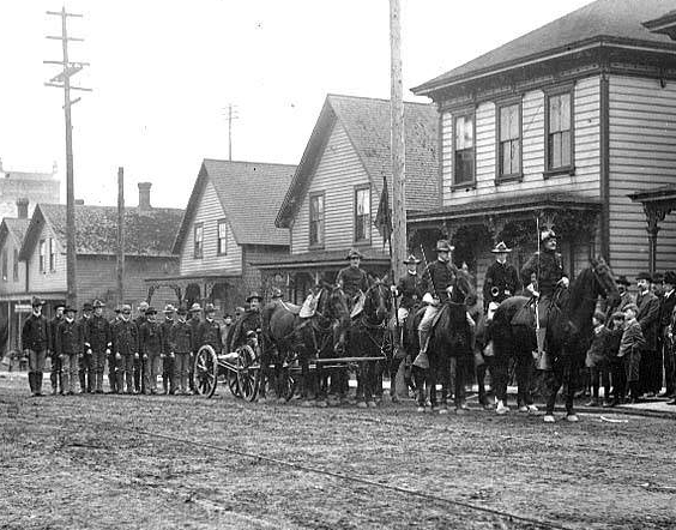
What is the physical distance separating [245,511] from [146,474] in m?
2.22

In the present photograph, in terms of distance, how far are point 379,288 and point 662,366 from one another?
16.7 ft

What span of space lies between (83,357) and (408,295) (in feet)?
27.5

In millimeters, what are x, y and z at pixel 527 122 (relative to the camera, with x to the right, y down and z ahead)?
(4611, -3447, 28952)

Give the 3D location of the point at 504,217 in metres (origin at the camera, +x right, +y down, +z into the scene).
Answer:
(3.88, -1.11, 27.88)

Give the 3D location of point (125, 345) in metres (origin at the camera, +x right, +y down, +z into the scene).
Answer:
(-4.53, 1.72, 25.30)

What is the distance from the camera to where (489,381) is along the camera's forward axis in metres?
24.5

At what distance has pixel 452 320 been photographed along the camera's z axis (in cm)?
1783

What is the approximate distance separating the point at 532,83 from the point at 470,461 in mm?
18674

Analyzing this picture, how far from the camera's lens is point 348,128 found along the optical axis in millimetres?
36917

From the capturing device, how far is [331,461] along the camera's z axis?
11374 mm

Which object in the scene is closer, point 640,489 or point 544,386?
point 640,489

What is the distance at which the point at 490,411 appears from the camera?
58.2 feet

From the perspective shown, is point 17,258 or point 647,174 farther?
point 17,258

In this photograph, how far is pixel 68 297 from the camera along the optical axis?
35382 mm

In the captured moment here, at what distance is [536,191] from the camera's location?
94.3ft

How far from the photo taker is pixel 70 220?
3637 centimetres

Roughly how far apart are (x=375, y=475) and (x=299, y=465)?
0.96 m

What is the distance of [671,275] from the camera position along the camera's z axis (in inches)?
787

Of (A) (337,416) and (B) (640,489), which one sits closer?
(B) (640,489)

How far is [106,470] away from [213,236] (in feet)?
119

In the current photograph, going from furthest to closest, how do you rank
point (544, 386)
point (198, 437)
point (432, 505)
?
point (544, 386)
point (198, 437)
point (432, 505)

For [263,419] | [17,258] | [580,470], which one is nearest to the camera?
[580,470]
